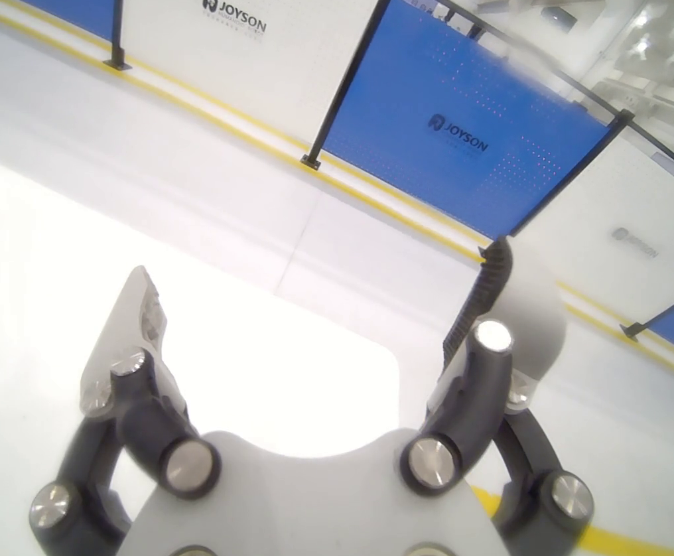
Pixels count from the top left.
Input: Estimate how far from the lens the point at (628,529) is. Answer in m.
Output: ~1.385 m
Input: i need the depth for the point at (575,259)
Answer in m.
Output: ~2.319 m
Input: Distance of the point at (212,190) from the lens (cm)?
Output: ~153.7 cm
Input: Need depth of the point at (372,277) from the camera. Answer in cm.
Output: ~162.4 cm
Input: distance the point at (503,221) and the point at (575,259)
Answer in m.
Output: ~0.637 m
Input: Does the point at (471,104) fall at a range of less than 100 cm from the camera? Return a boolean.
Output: False
